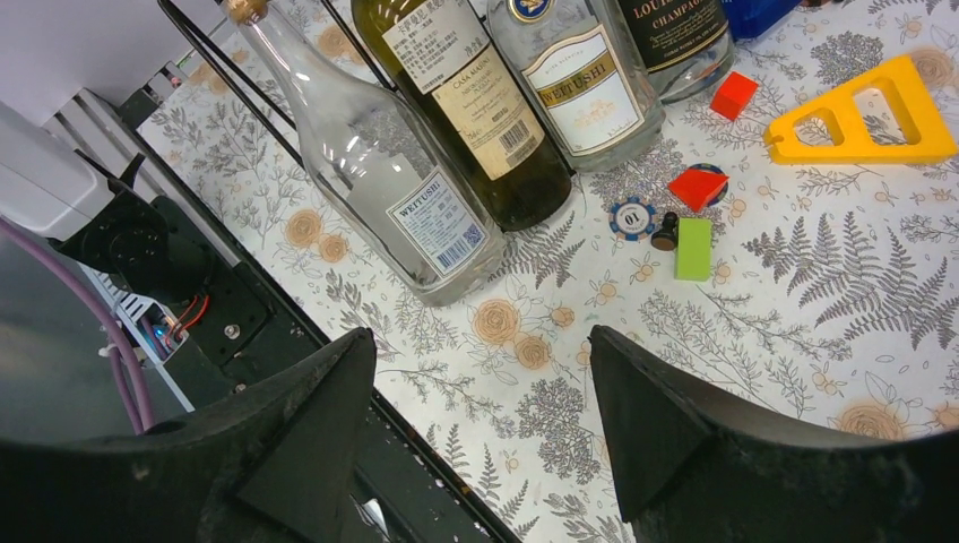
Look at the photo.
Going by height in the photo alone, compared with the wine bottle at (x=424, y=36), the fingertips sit lower.
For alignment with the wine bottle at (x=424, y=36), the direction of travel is left.
